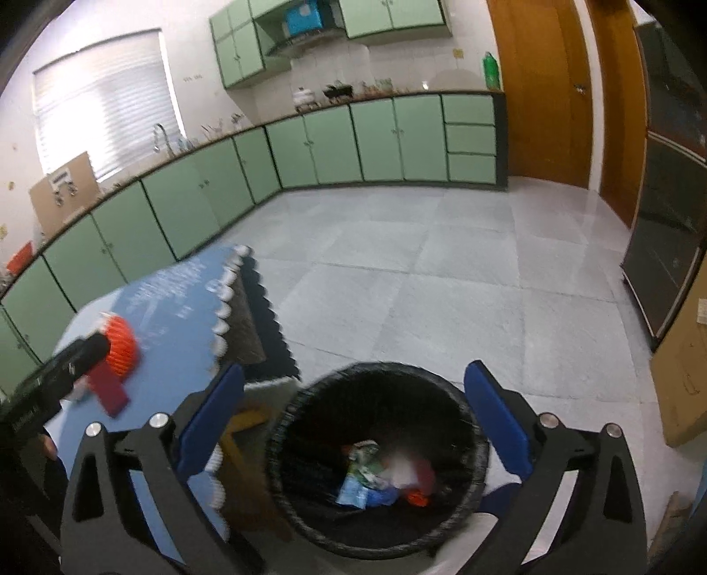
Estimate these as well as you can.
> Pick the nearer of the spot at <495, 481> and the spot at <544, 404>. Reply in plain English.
Between the spot at <495, 481> and the spot at <544, 404>, the lens is nearest to the spot at <495, 481>.
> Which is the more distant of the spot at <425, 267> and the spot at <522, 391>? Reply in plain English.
Measured from the camera, the farther of the spot at <425, 267> and the spot at <522, 391> is the spot at <425, 267>.
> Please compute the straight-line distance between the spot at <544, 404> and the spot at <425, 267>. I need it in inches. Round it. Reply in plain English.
Taking depth into account, the spot at <544, 404> and the spot at <425, 267> are 30 inches apart.
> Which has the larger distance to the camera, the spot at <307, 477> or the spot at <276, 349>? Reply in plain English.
For the spot at <307, 477> versus the spot at <276, 349>, the deeper object is the spot at <276, 349>.
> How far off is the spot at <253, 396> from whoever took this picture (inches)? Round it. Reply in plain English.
In this image, the depth of the spot at <253, 396> is roughly 29 inches.
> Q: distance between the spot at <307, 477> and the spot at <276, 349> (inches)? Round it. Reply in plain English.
The spot at <307, 477> and the spot at <276, 349> are 14 inches apart.
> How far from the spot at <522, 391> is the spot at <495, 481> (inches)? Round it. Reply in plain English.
Measured in 3D, the distance from the spot at <495, 481> to the spot at <522, 391> is 11 inches.
